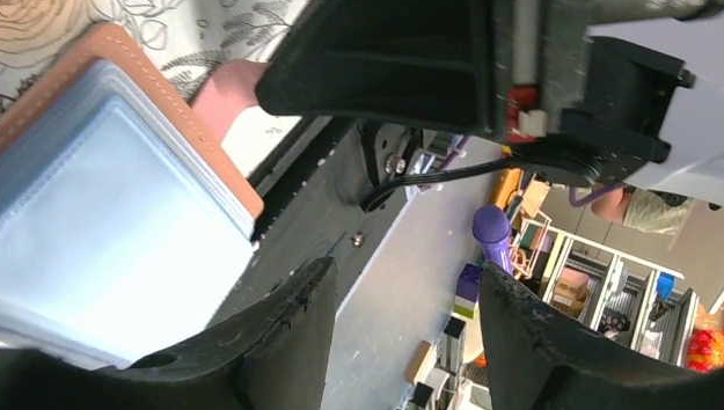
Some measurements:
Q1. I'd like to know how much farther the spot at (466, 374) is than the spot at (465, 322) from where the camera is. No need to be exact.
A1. 17 centimetres

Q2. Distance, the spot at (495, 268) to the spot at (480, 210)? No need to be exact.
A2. 51 centimetres

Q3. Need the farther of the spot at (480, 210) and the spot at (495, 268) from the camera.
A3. the spot at (480, 210)

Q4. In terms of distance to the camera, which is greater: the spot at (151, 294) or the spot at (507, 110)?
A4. the spot at (151, 294)

